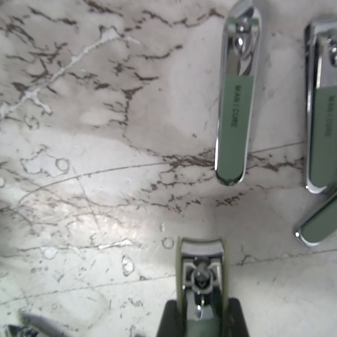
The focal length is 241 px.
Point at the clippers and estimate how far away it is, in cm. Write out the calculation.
Location: (233, 102)
Opposite edges: (219, 86), (255, 88)
Apparent span = √((255 − 219)² + (88 − 86)²) = 36 px
True span ≈ 1.2 cm
Depth = focal length × true span / apparent span = 241 × 1.2 / 36 = 8.0 cm
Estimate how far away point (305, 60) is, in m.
0.086
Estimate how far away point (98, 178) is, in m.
0.102
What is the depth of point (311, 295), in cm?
11.5
